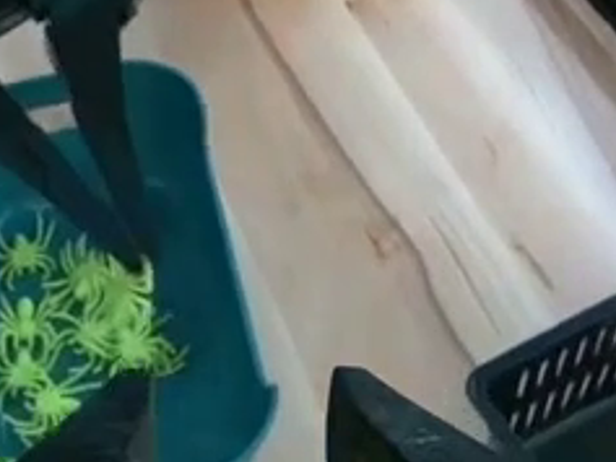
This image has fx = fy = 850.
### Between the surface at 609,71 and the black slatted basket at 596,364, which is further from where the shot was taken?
The surface at 609,71

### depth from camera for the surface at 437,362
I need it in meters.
Approximately 0.301 meters

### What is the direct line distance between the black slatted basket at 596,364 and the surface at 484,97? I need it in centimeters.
Approximately 13.7 centimeters

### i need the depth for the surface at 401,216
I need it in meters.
Approximately 0.333 meters

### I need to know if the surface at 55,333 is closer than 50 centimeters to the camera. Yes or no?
Yes

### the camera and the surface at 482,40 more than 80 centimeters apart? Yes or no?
No

